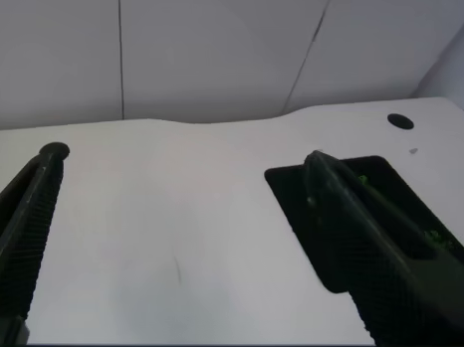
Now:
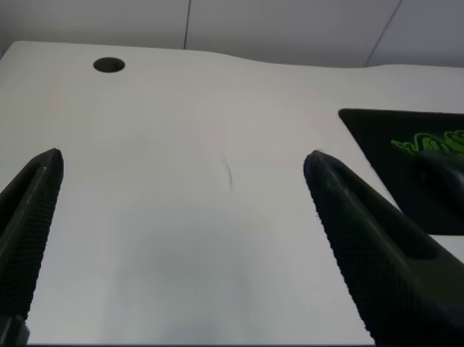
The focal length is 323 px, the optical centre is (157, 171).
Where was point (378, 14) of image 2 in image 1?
[289, 68]
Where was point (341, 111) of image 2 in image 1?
[266, 172]
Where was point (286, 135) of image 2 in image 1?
[221, 210]
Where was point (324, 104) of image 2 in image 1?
[251, 166]
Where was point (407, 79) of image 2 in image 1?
[319, 121]
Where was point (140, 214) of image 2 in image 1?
[104, 326]
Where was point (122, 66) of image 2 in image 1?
[67, 150]
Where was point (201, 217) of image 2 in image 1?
[156, 318]
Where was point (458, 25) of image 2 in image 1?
[353, 68]
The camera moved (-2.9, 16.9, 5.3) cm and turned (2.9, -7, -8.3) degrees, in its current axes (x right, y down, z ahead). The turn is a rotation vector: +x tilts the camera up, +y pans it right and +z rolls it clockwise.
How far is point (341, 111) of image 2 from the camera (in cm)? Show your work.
In image 1: (266, 172)
Lens distortion: small
With the camera's turn undone = (266, 172) rotated by (-2.9, 7, 8.3) degrees = (310, 208)
Disparity in y = 208 - 111 = 97 px
Pixels from centre = 208 - 171 = 37 px
Depth = (focal length · move down - pixels from centre · move ahead) / disparity = (323 · 16.9 - 37 · 5.3) / 97 = (5458.7 - 196.1) / 97 = 5262.6 / 97 = 54.3 cm
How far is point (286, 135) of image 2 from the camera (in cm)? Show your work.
In image 1: (221, 210)
Lens distortion: small
With the camera's turn undone = (221, 210) rotated by (-2.9, 7, 8.3) degrees = (256, 240)
Disparity in y = 240 - 135 = 105 px
Pixels from centre = 240 - 171 = 69 px
Depth = (focal length · move down - pixels from centre · move ahead) / disparity = (323 · 16.9 - 69 · 5.3) / 105 = (5458.7 - 365.7) / 105 = 5093 / 105 = 48.5 cm
